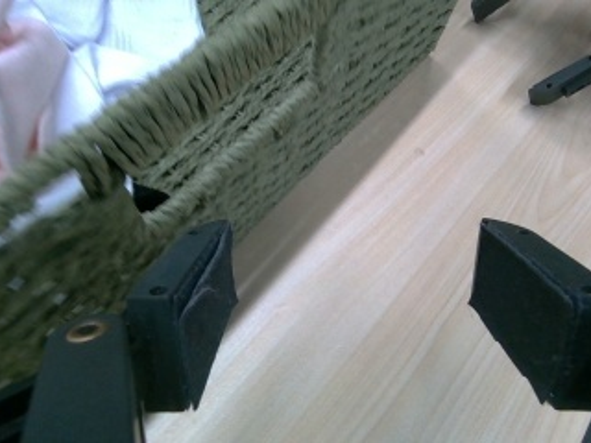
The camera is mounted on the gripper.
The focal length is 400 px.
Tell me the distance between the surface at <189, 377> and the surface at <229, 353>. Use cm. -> 11 cm
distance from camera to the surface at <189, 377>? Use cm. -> 7 cm
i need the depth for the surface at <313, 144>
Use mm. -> 194 mm
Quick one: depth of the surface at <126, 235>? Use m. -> 0.11 m
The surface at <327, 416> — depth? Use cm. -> 17 cm
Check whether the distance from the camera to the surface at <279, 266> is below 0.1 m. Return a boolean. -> False
